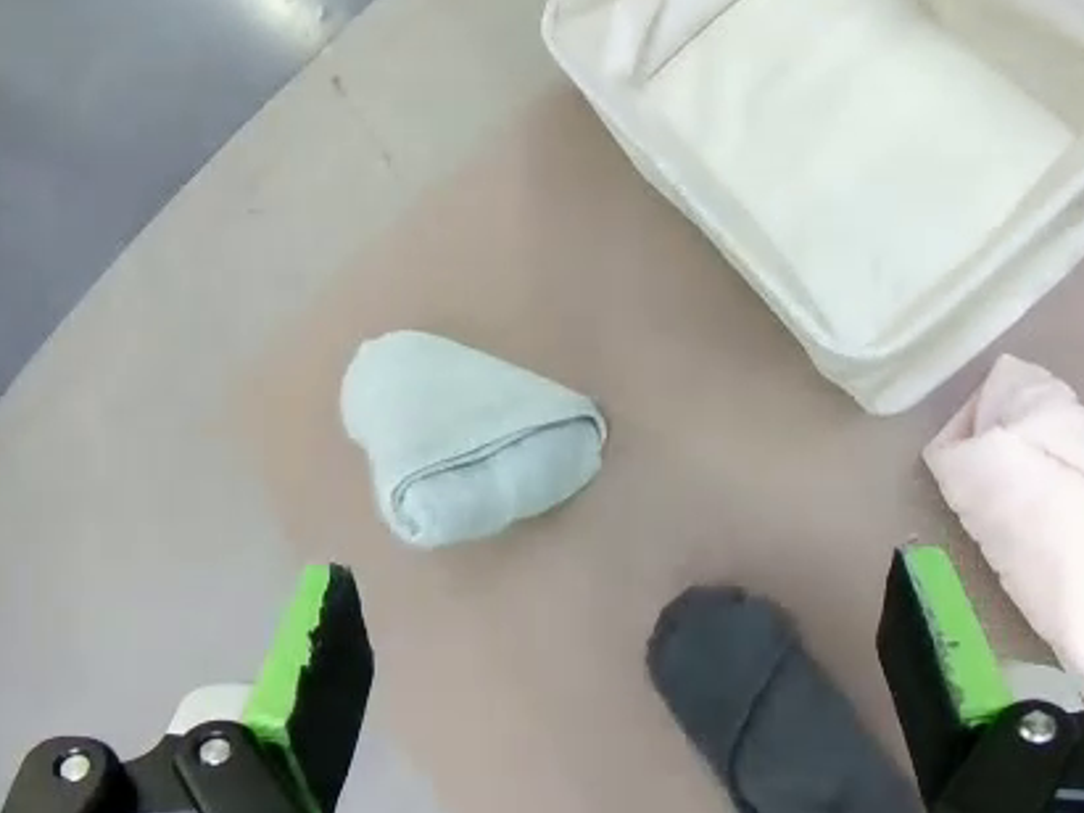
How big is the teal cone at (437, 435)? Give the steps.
Real span ≈ 12.3 cm
Edge pixels: (367, 464), (563, 385)
Span in the image = √((563 − 367)² + (464 − 385)²) = 211 px
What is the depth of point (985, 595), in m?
0.488
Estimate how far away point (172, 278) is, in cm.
193.6
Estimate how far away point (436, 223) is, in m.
0.661
